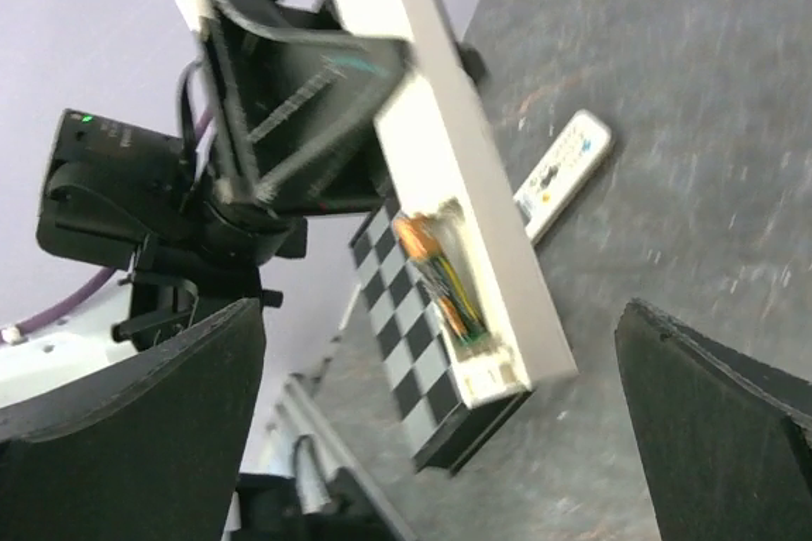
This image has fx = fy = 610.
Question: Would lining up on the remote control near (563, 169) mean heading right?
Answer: yes

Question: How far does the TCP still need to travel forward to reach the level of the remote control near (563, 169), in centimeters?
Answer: 27.7cm

